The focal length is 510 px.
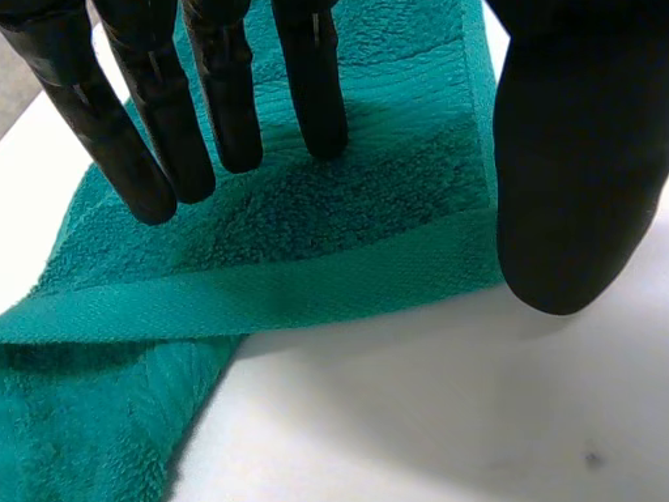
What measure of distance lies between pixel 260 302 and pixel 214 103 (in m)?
0.060

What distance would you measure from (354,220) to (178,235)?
61mm

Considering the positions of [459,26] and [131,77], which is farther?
[459,26]

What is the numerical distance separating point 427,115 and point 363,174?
2.8 centimetres

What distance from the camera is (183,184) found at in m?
0.156

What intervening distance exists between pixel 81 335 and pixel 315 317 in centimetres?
7.3

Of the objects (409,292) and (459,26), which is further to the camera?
(459,26)

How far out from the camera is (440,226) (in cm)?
13.5

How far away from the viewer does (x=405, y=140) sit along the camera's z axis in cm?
16.1

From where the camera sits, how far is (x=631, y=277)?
0.364 ft

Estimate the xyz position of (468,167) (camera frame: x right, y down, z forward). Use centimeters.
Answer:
(3.7, -2.3, 14.5)

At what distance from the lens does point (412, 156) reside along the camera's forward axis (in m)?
0.156

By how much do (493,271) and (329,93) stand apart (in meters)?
0.074

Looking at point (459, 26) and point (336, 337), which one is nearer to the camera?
point (336, 337)

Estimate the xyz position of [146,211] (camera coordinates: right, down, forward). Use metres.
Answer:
(-0.055, -0.012, 0.149)

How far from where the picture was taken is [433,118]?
16.2cm

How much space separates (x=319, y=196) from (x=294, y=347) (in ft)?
0.162

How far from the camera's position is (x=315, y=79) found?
152 mm

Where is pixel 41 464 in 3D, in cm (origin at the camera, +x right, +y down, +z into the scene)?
(-8.4, 6.1, 13.9)

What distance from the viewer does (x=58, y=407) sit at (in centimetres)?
15.0

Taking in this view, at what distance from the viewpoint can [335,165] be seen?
0.542 feet
